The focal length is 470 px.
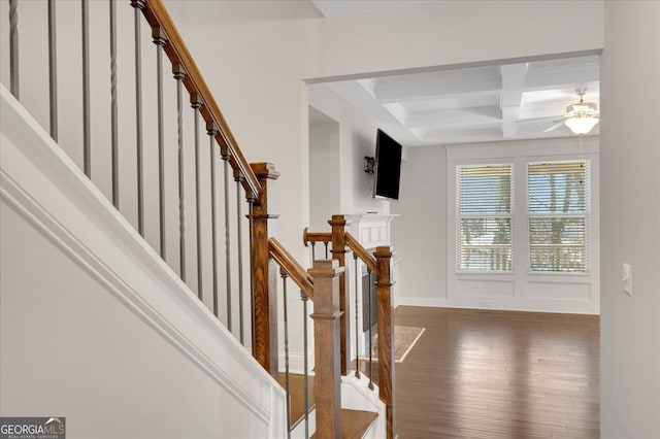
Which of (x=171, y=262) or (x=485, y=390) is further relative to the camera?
(x=485, y=390)

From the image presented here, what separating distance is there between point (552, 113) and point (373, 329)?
3480 mm

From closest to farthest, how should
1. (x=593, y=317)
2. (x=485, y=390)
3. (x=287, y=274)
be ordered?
(x=287, y=274)
(x=485, y=390)
(x=593, y=317)

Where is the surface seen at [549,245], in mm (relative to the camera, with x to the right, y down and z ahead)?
(3341, 401, 7098)

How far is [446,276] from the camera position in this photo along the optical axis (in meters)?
7.54

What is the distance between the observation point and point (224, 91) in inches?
137

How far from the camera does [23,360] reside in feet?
3.21

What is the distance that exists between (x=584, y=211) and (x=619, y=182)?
5.27 meters

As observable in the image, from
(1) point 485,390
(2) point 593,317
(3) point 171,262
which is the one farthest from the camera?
(2) point 593,317

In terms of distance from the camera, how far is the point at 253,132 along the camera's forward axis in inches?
134

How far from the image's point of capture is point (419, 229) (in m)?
7.70

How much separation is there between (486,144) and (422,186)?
1.18m

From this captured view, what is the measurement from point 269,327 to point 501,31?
2.32 metres

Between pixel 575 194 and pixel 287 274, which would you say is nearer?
pixel 287 274

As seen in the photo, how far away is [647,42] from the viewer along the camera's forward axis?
1835 millimetres

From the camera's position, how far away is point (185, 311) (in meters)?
1.42

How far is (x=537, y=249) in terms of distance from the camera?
715 cm

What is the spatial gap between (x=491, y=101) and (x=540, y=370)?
2.96m

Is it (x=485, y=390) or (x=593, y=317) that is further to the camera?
(x=593, y=317)

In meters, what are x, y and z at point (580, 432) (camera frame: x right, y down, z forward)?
(1.67, 1.42, 3.10)

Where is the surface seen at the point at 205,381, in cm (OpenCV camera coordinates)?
(-41, 53, 152)

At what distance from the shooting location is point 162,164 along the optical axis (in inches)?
56.7

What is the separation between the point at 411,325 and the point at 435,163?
2.81 meters
